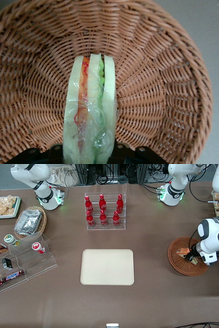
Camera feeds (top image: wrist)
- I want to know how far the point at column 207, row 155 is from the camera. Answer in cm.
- About 22.2 centimetres.
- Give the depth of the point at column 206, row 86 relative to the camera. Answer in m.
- About 0.150 metres.
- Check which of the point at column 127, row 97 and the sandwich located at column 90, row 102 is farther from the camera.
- The point at column 127, row 97.
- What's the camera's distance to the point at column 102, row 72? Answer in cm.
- About 14.9 centimetres.
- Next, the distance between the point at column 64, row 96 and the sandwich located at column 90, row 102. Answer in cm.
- About 8.1 centimetres.
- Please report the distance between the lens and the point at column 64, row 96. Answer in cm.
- About 19.1 centimetres.
